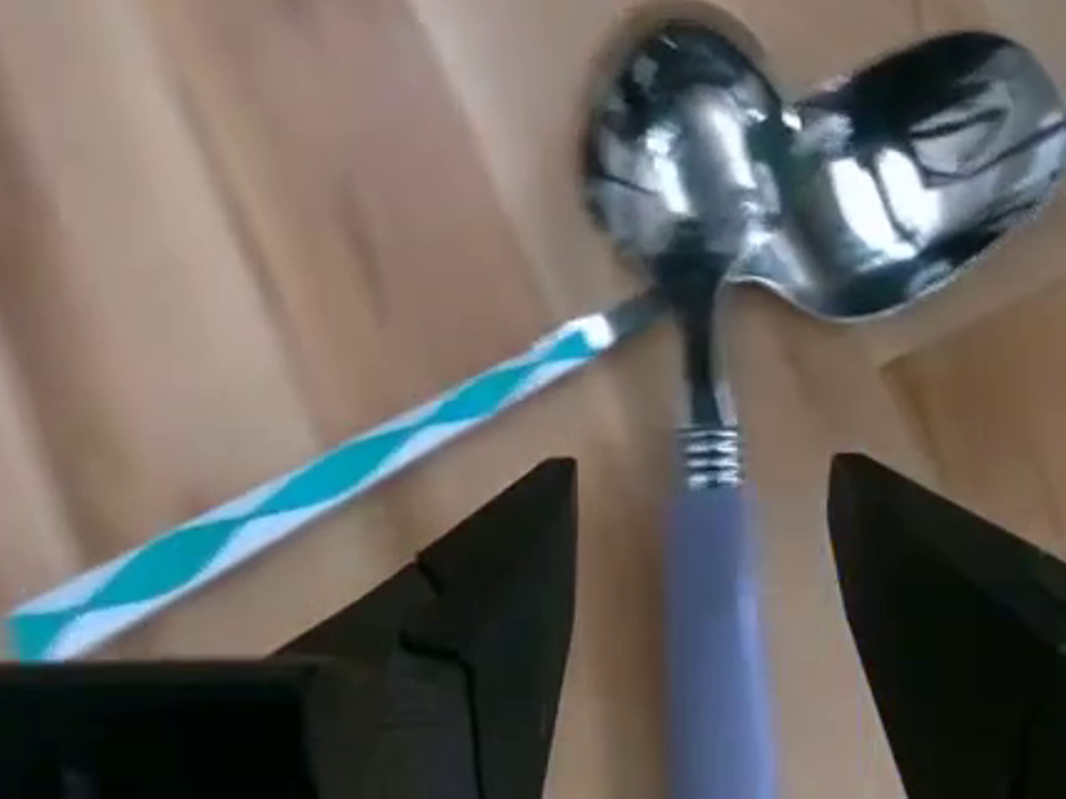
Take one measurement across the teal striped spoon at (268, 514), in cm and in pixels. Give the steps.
Physical span ~ 11.3 cm
Edges: (11, 652), (664, 304)
Span in pixels = sqrt((664 - 11)**2 + (652 - 304)**2) = 740 px
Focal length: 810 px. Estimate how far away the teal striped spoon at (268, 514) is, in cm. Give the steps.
Distance from the camera = focal length * physical span / span in pixels = 810 * 11.3 / 740 = 12.4 cm
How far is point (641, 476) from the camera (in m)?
0.129
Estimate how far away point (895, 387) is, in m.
0.129
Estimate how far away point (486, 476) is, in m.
0.130
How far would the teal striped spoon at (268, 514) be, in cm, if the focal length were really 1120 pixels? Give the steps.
Distance from the camera = focal length * physical span / span in pixels = 1120 * 11.3 / 740 = 17.1 cm
